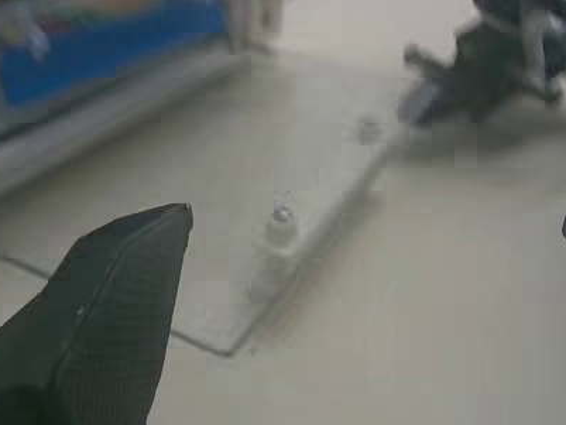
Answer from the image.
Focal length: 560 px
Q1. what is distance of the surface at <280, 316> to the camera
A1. 23.0 cm.

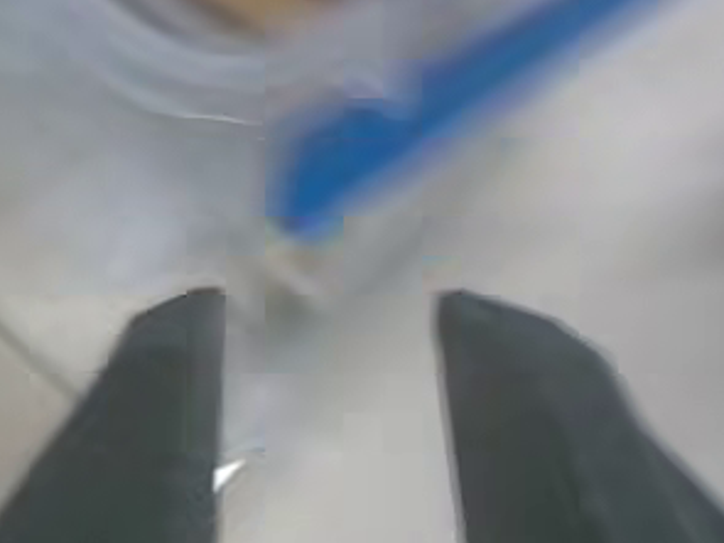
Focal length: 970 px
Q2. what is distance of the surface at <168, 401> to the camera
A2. 7.4 cm.

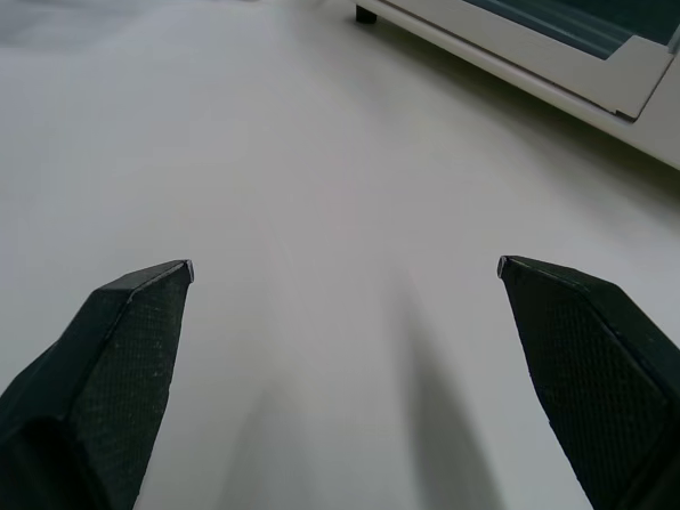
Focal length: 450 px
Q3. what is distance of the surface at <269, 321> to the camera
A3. 14.3 cm.

